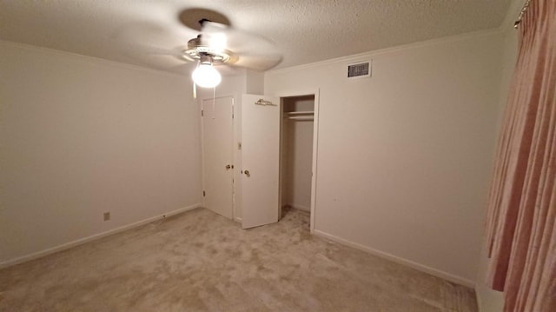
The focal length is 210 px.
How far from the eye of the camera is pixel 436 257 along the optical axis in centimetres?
226

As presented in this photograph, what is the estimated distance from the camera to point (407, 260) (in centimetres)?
242

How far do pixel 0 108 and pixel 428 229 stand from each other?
4.68 m

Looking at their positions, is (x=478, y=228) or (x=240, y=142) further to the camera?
(x=240, y=142)

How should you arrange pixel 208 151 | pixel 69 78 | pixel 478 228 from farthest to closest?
1. pixel 208 151
2. pixel 69 78
3. pixel 478 228

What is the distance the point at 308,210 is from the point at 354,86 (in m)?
2.39

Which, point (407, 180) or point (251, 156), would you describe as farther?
point (251, 156)

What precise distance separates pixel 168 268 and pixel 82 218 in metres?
1.52

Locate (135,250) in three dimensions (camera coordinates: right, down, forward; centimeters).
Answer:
(-176, 117, 265)

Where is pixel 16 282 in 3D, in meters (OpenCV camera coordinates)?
(-2.55, 1.23, 2.09)

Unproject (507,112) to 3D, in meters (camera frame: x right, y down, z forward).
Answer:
(1.37, -0.26, 1.27)

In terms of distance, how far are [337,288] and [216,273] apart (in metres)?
1.24

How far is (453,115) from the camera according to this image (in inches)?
82.3

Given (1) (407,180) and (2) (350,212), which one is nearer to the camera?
(1) (407,180)

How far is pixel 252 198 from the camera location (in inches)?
130

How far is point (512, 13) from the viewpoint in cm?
157

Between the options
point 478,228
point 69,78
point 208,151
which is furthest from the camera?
point 208,151

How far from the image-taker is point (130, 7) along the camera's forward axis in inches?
61.7

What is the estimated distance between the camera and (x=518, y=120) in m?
0.99

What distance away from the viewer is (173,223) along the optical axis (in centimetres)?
341

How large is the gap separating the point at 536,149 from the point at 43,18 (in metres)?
3.22

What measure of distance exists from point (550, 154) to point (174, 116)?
4021mm

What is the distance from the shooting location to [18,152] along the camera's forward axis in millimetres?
2363
